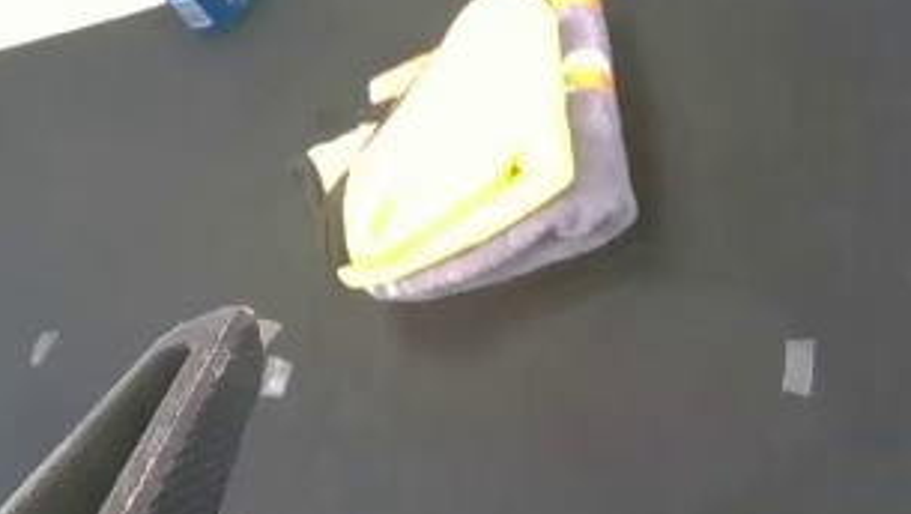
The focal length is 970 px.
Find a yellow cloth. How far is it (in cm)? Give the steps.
Location: (464, 165)
Endpoints: (345, 237), (559, 60)
Apparent size = sqrt((559 - 345)^2 + (237 - 60)^2) = 278 px
Real size: about 15.1 cm
Depth = focal length * real size / apparent size = 970 * 15.1 / 278 = 52.7 cm
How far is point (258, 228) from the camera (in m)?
0.686
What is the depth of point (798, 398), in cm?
46.5
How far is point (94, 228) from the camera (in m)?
0.769
